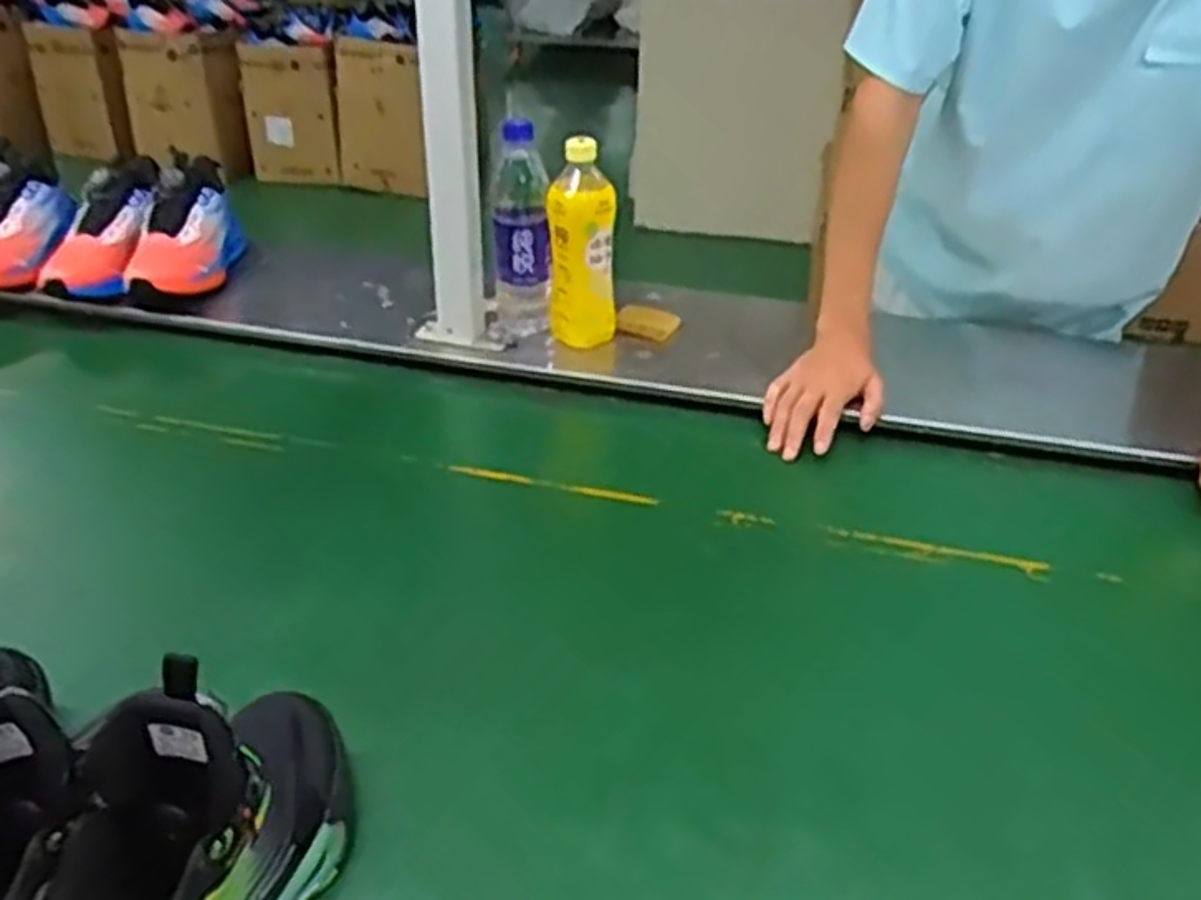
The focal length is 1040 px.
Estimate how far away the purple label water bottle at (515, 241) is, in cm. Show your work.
Edge pixels: (519, 117), (519, 338)
Physical size: about 23.7 cm
Size in the image = 338 - 117 = 221 px
Depth = focal length * physical size / size in the image = 1040 * 23.7 / 221 = 111.5 cm
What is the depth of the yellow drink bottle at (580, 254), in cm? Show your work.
Edge pixels: (581, 134), (580, 350)
Physical size: about 22.9 cm
Size in the image = sqrt((581 - 580)^2 + (350 - 134)^2) = 216 px
Depth = focal length * physical size / size in the image = 1040 * 22.9 / 216 = 110.3 cm
